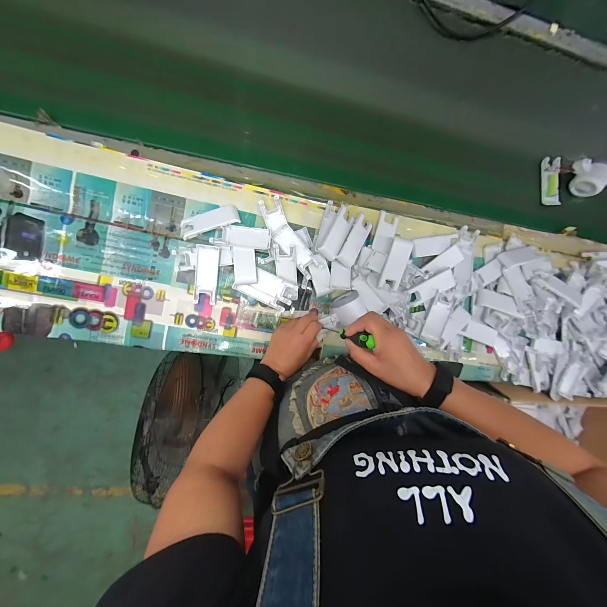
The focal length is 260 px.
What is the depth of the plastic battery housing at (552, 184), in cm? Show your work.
Edge pixels: (550, 157), (550, 206)
Real size ≈ 11.0 cm
Apparent size = 206 - 157 = 49 px
Distance = focal length × real size / apparent size = 260 × 11.0 / 49 = 58.4 cm
